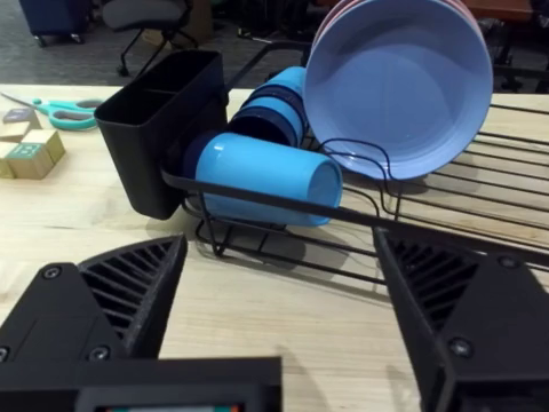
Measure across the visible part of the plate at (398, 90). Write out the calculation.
Physical span: about 17.3 cm
Opposite edges: (304, 89), (492, 89)
Span in pixels = 492 - 304 = 188 px
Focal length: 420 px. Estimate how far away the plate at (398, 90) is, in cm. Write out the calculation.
Depth = focal length * physical span / span in pixels = 420 * 17.3 / 188 = 38.6 cm
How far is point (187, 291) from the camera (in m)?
0.35
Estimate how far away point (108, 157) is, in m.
0.51
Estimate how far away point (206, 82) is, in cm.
38.6
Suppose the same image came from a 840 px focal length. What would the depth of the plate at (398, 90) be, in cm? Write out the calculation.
Depth = focal length * physical span / span in pixels = 840 * 17.3 / 188 = 77.3 cm
